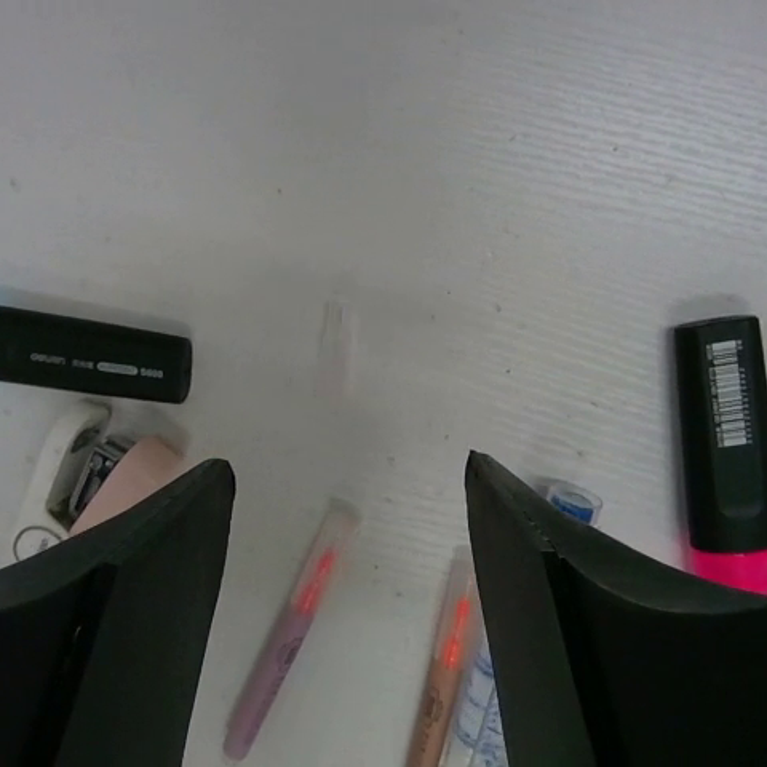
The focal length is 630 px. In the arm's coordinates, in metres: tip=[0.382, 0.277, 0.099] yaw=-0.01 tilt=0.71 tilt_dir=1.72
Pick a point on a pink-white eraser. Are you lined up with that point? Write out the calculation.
Pink-white eraser: at (141, 475)
Where the gripper would land, going straight down: (385, 407)
Error right in the picture: about -0.082 m
Error up in the picture: about -0.021 m
Picture right, in the arm's axes = (cos(yaw), sin(yaw)) = (cos(-0.01), sin(-0.01)) = (1.000, -0.010)
Picture up, in the arm's axes = (-sin(yaw), cos(yaw)) = (0.010, 1.000)
Move = error right * picture right + error up * picture up = -0.082 * (1.000, -0.010) + (-0.021) * (0.010, 1.000) = (-0.082, -0.020) m
Goal = tip + move = (0.382, 0.277) + (-0.082, -0.020) = (0.300, 0.257) m
Length of the move = sqrt((-0.082)^2 + (-0.020)^2) = 0.084 m
Lined up (within 0.02 m)? 0.084 >= 0.02, so no
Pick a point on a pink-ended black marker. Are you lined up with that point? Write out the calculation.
Pink-ended black marker: at (731, 456)
Where the gripper would land, going straight down: (385, 407)
Error right in the picture: about 0.108 m
Error up in the picture: about -0.012 m
Picture right, in the arm's axes = (cos(yaw), sin(yaw)) = (cos(-0.01), sin(-0.01)) = (1.000, -0.010)
Picture up, in the arm's axes = (-sin(yaw), cos(yaw)) = (0.010, 1.000)
Move = error right * picture right + error up * picture up = 0.108 * (1.000, -0.010) + (-0.012) * (0.010, 1.000) = (0.108, -0.013) m
Goal = tip + move = (0.382, 0.277) + (0.108, -0.013) = (0.490, 0.264) m
Length of the move = sqrt(0.108^2 + (-0.013)^2) = 0.109 m
Lined up (within 0.02 m)? 0.109 >= 0.02, so no
